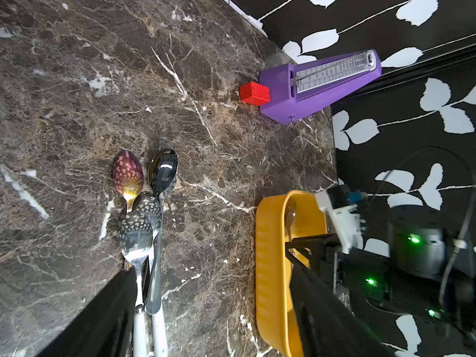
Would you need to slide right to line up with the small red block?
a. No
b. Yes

b

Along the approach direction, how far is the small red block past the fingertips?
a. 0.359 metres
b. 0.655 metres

a

